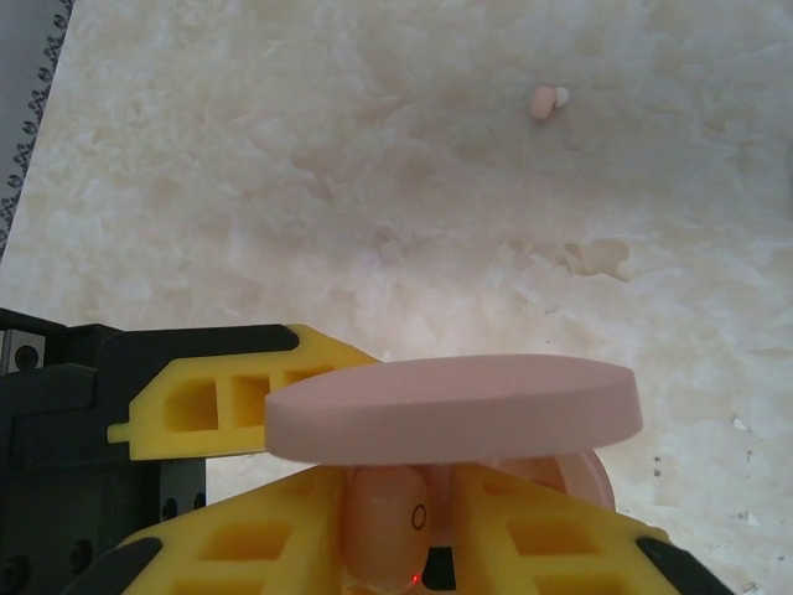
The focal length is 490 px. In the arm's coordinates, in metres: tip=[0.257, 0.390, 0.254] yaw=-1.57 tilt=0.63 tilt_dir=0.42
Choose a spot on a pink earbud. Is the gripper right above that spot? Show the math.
Pink earbud: pixel (382, 522)
Where the gripper would land: (400, 486)
Offset right in the picture ≈ 0.001 m
Offset up in the picture ≈ -0.003 m
Picture right, in the arm's axes = (cos(yaw), sin(yaw)) = (cos(-1.57), sin(-1.57)) = (0.001, -1.000)
Picture up, in the arm's axes = (-sin(yaw), cos(yaw)) = (1.000, 0.001)
Move = offset right × picture right + offset up × picture up = 0.001 × (0.001, -1.000) + (-0.003) × (1.000, 0.001) = (-0.003, -0.001) m
Goal = tip + move = (0.257, 0.390) + (-0.003, -0.001) = (0.254, 0.389) m
Length of the move = √((-0.003)² + (-0.001)²) = 0.003 m
Lined up (within 0.02 m)? 0.003 < 0.02, so yes
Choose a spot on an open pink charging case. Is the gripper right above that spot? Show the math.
Open pink charging case: pixel (454, 408)
Where the gripper would land: (400, 486)
Offset right in the picture ≈ 0.016 m
Offset up in the picture ≈ 0.018 m
Picture right, in the arm's axes = (cos(yaw), sin(yaw)) = (cos(-1.57), sin(-1.57)) = (0.001, -1.000)
Picture up, in the arm's axes = (-sin(yaw), cos(yaw)) = (1.000, 0.001)
Move = offset right × picture right + offset up × picture up = 0.016 × (0.001, -1.000) + 0.018 × (1.000, 0.001) = (0.018, -0.016) m
Goal = tip + move = (0.257, 0.390) + (0.018, -0.016) = (0.275, 0.374) m
Length of the move = √(0.018² + (-0.016)²) = 0.024 m
Lined up (within 0.02 m)? 0.024 ≥ 0.02, so no
